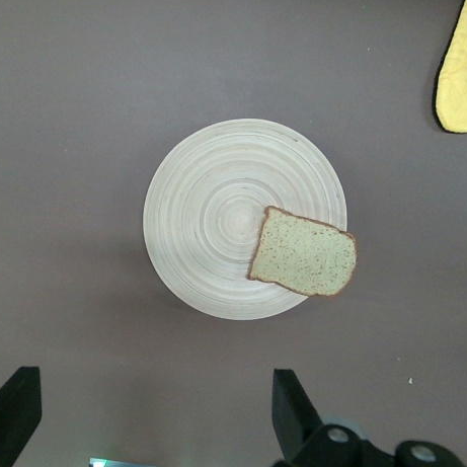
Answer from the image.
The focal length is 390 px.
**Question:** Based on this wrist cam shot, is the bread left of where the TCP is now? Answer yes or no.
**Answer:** no

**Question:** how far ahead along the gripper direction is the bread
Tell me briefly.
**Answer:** Roughly 40.3 cm ahead of the tips.

